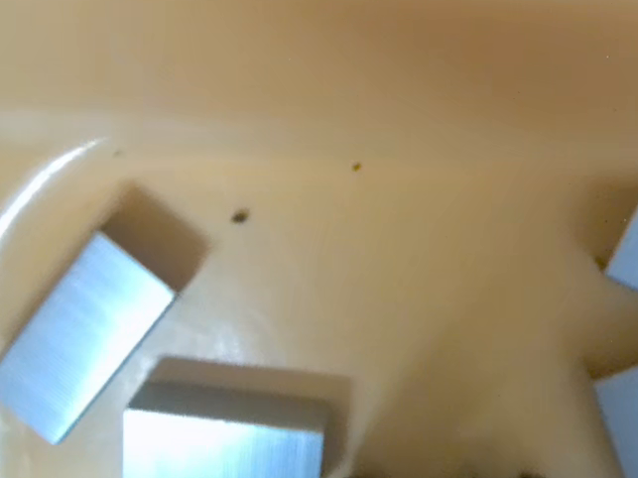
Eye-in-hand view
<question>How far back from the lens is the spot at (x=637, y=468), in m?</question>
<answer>around 0.089m</answer>
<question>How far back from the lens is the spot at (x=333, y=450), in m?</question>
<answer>around 0.098m</answer>
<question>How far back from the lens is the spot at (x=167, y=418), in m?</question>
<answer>around 0.094m</answer>
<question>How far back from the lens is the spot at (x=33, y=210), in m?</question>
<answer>around 0.092m</answer>
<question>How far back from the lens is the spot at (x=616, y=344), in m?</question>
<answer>around 0.087m</answer>
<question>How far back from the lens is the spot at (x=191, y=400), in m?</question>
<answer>around 0.095m</answer>
